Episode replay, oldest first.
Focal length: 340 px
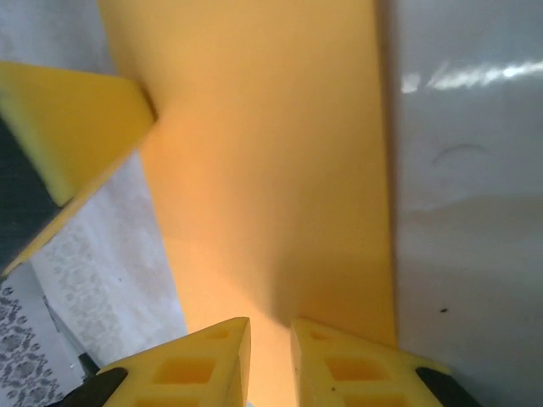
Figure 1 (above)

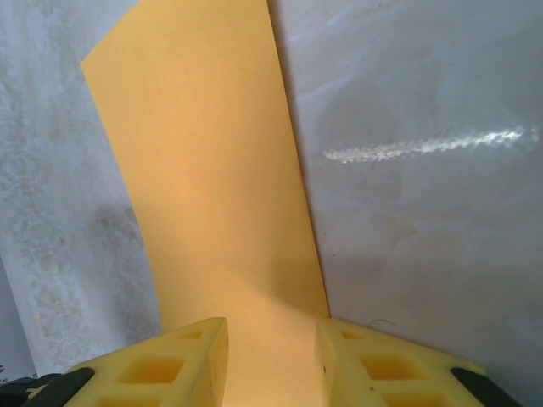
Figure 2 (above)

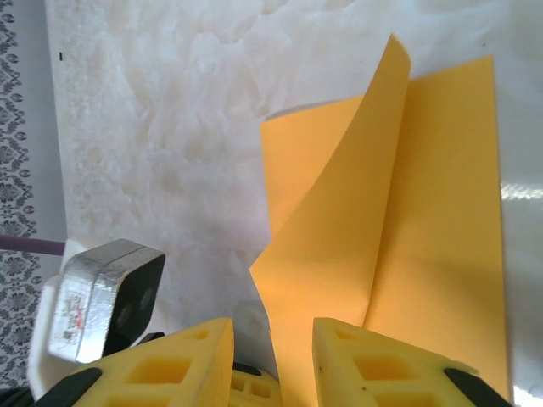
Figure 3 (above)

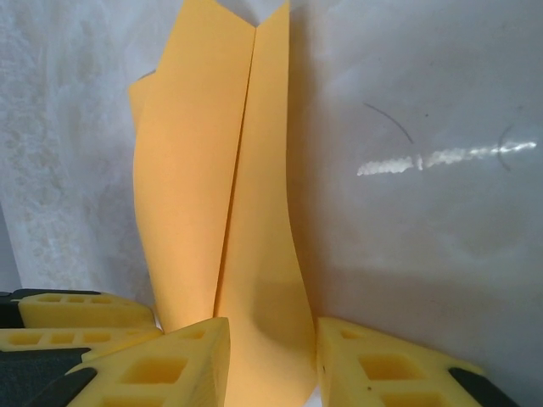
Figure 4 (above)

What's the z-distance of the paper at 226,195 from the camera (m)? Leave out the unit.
0.097
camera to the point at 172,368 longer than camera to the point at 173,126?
no
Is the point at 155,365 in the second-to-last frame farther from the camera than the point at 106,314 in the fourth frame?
no
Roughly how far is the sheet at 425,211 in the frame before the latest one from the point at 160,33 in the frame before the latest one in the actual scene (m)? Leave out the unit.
0.209
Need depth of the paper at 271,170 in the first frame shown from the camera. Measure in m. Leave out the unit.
0.077
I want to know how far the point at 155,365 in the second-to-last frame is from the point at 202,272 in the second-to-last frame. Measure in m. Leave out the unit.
0.144
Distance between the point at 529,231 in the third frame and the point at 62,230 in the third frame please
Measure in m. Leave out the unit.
0.616
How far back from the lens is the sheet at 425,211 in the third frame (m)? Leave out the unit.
0.105
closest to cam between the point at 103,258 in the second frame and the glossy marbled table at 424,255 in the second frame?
glossy marbled table at 424,255 in the second frame
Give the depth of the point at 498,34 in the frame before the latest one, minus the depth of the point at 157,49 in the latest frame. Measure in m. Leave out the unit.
-0.035
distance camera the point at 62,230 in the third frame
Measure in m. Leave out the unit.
0.543
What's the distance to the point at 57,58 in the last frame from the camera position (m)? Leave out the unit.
0.194
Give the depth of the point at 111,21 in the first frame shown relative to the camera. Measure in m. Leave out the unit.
0.104
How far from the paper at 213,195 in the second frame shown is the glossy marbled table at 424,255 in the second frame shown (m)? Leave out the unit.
0.067
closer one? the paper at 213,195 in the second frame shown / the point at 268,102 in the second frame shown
point at 268,102 in the second frame shown
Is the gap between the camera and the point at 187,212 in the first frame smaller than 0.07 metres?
no
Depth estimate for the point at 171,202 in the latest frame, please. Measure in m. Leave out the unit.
0.108
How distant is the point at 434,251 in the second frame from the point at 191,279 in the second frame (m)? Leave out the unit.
0.094
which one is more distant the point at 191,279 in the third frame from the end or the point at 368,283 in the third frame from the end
point at 191,279 in the third frame from the end
